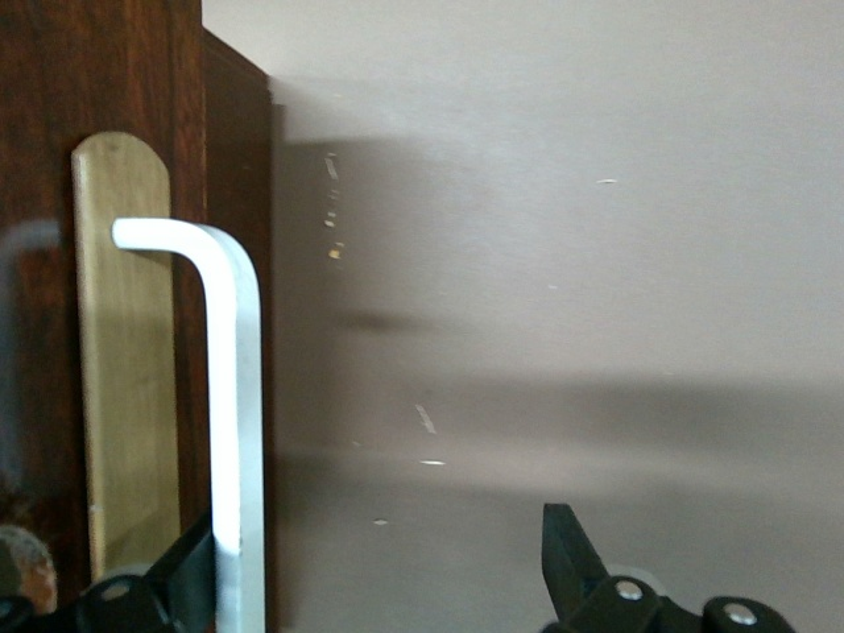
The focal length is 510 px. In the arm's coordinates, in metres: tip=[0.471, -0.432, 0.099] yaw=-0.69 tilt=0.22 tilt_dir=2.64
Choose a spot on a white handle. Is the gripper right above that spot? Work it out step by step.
White handle: at (220, 260)
Where the gripper would land: (450, 415)
Gap right in the image ≈ -0.028 m
Gap up in the image ≈ 0.082 m
Image right, in the arm's axes = (cos(yaw), sin(yaw)) = (cos(-0.69), sin(-0.69)) = (0.771, -0.637)
Image up, in the arm's axes = (-sin(yaw), cos(yaw)) = (0.637, 0.771)
Move = gap right · image right + gap up · image up = -0.028 · (0.771, -0.637) + 0.082 · (0.637, 0.771) = (0.031, 0.081) m
Target = tip + move = (0.471, -0.432) + (0.031, 0.081) = (0.502, -0.351) m
Distance to move = √(0.031² + 0.081²) = 0.087 m
Lined up (within 0.02 m)? 0.087 ≥ 0.02, so no
